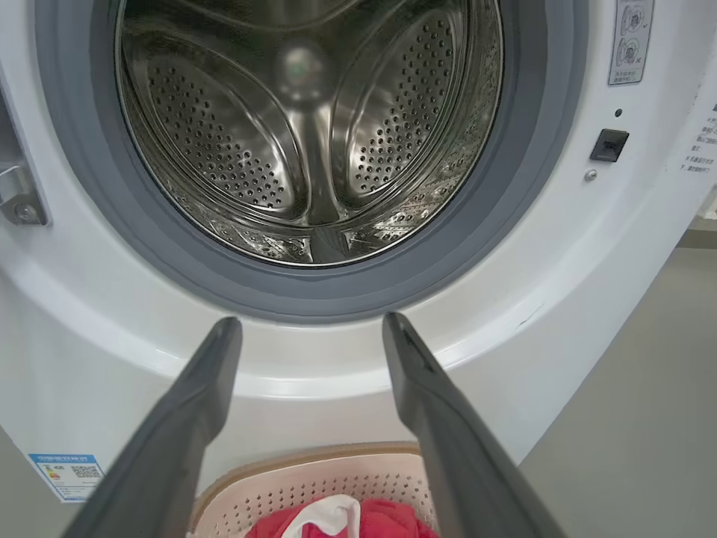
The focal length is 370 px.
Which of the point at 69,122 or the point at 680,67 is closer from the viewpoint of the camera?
the point at 69,122

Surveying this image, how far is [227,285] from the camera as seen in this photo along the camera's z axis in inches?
10.09

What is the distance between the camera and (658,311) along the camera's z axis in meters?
0.874

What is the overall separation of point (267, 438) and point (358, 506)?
0.105 meters

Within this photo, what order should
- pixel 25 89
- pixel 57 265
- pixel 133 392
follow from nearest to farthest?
pixel 25 89
pixel 57 265
pixel 133 392

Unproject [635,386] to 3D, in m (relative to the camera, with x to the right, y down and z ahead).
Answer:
(0.487, 0.207, 0.674)

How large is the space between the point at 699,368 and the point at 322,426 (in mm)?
782

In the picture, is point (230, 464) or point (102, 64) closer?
point (102, 64)

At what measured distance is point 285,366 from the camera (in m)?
0.323

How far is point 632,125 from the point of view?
0.804ft

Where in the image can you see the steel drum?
[309,134]

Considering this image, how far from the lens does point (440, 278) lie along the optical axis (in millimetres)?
293

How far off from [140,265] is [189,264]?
0.034 m

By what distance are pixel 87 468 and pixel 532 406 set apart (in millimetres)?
467

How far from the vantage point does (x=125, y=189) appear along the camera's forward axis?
0.201 m

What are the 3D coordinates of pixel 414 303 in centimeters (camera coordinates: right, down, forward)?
(4.6, 2.9, 30.8)

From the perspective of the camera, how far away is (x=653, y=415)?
62.4cm

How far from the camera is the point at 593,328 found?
0.343 meters
